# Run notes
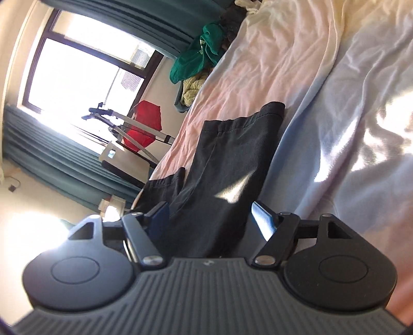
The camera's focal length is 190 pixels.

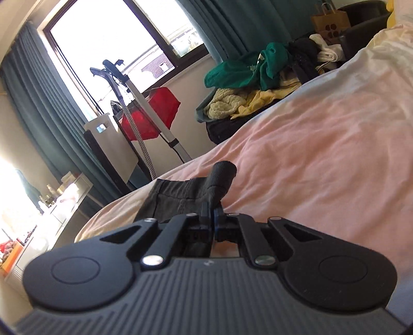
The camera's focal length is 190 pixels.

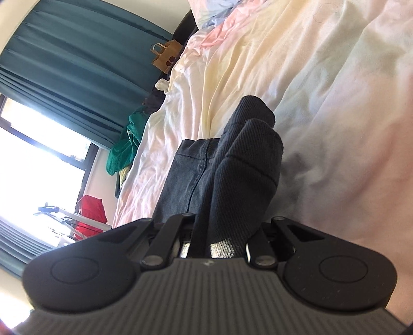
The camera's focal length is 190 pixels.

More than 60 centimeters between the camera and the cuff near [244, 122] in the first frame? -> no
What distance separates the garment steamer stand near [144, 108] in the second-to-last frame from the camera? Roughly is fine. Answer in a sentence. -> Along the camera's viewing axis, the garment steamer stand near [144, 108] in the second-to-last frame is 88 centimeters out.
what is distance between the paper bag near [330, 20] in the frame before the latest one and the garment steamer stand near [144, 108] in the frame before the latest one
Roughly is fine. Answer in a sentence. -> Taking depth into account, the paper bag near [330, 20] in the frame before the latest one and the garment steamer stand near [144, 108] in the frame before the latest one are 139 centimeters apart.
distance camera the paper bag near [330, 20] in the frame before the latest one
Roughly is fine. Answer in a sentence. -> The camera sees the paper bag near [330, 20] in the frame before the latest one at a depth of 89 centimeters.
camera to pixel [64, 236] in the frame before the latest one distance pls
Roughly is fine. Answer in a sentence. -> In camera coordinates, pixel [64, 236] in the frame before the latest one has a depth of 128 centimeters.
